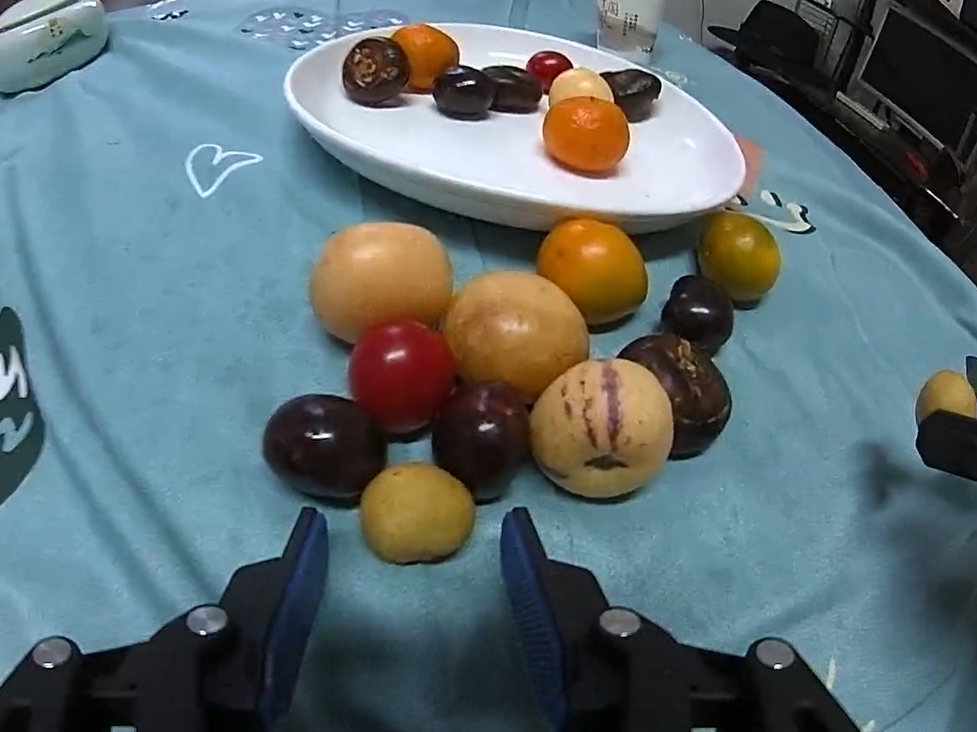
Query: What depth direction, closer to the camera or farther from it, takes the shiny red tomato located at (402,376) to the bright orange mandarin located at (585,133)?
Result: farther
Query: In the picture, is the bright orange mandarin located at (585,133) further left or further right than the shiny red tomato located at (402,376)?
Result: right
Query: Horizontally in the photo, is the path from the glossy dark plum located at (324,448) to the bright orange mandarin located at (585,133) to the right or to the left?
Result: right
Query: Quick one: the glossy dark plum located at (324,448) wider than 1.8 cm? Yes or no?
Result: yes
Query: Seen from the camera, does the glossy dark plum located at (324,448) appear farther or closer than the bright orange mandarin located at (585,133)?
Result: closer
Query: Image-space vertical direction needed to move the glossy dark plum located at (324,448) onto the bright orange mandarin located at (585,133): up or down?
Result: up
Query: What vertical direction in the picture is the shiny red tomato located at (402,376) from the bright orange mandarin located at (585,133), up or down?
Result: down
